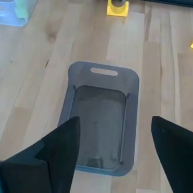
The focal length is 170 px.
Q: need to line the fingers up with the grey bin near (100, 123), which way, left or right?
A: I'm going with left.
